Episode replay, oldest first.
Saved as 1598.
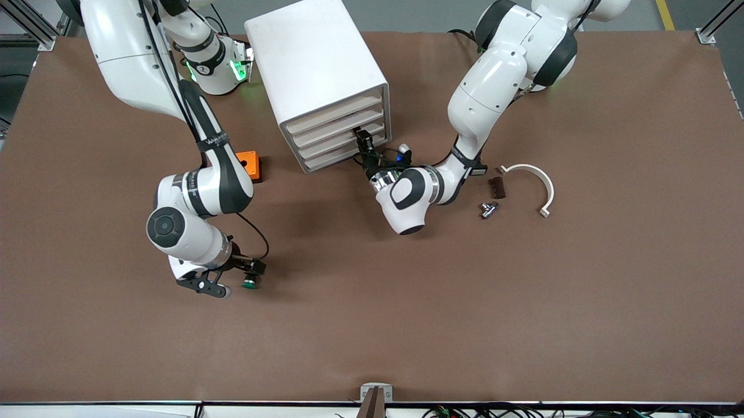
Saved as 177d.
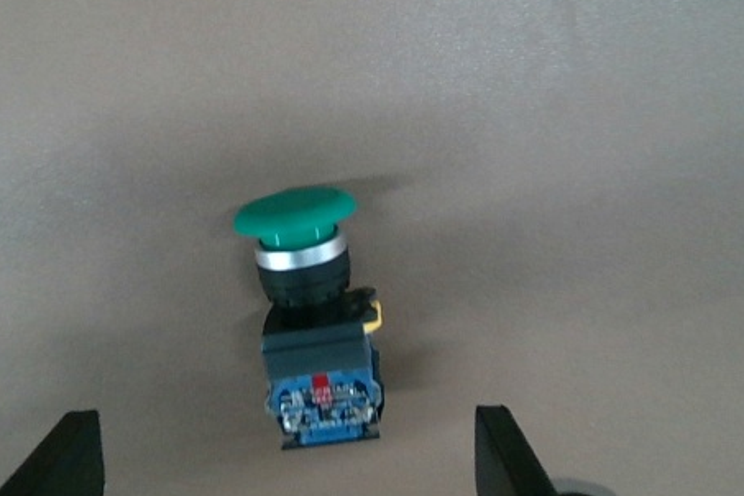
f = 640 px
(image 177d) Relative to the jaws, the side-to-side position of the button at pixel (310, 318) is 0.5 centimeters to the right.
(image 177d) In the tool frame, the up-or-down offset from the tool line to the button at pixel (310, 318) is 1.6 centimeters up.
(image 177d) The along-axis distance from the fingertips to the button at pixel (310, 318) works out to 3.4 centimeters.
